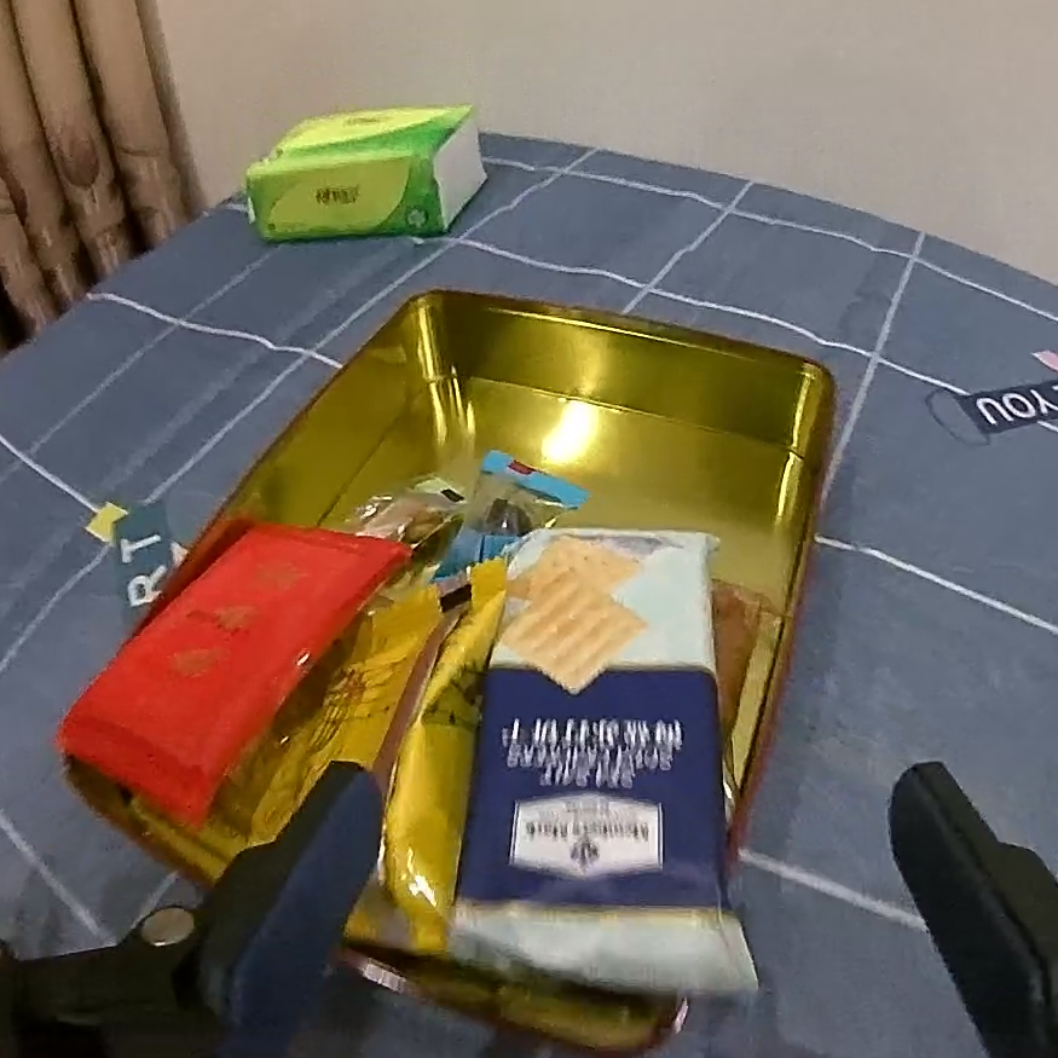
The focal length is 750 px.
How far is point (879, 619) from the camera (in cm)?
25.4
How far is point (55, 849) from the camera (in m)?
0.183
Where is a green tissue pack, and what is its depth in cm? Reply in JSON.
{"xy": [373, 171], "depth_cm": 37.9}
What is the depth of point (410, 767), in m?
0.151
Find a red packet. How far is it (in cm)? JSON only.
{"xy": [198, 684], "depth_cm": 16.6}
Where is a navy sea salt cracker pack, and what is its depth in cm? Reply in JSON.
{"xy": [594, 837], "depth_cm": 14.1}
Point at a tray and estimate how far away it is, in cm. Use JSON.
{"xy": [682, 427], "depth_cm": 30.7}
